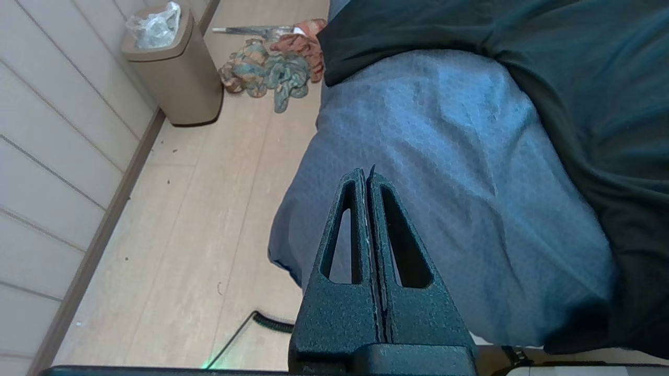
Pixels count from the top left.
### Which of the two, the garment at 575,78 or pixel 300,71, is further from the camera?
Pixel 300,71

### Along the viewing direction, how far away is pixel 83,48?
83.0 centimetres

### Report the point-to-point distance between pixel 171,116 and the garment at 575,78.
107.9 centimetres

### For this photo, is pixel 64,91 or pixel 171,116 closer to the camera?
Pixel 64,91

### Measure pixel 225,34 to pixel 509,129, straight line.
130.7 centimetres

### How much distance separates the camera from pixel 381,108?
33.8 centimetres

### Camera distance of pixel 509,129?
30.8 centimetres

